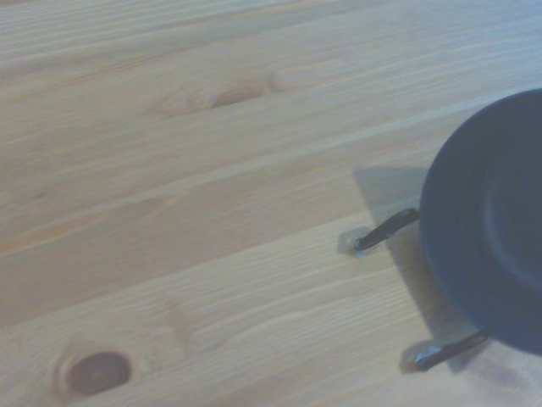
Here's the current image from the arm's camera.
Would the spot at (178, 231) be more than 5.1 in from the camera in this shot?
Yes.
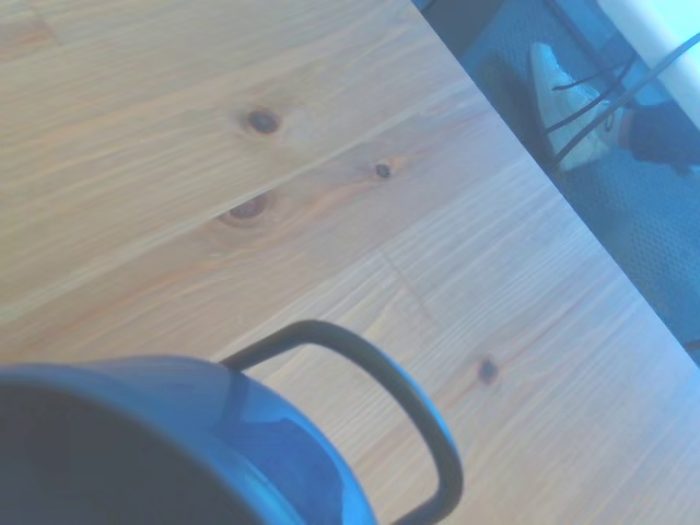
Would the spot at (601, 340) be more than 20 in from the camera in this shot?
No.
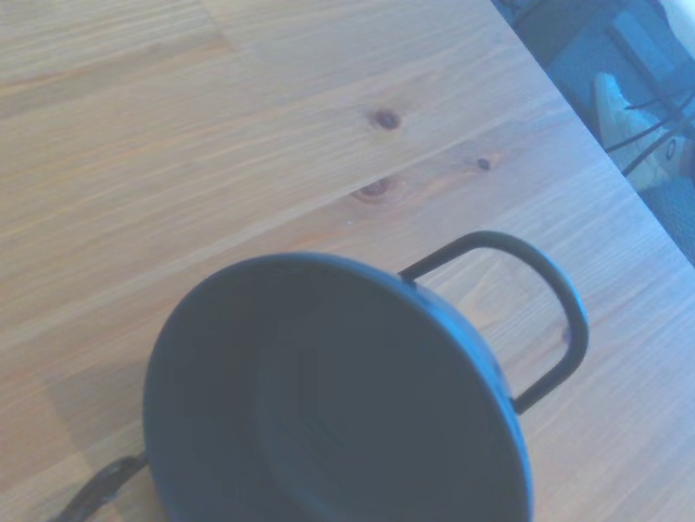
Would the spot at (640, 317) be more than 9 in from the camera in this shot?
Yes.
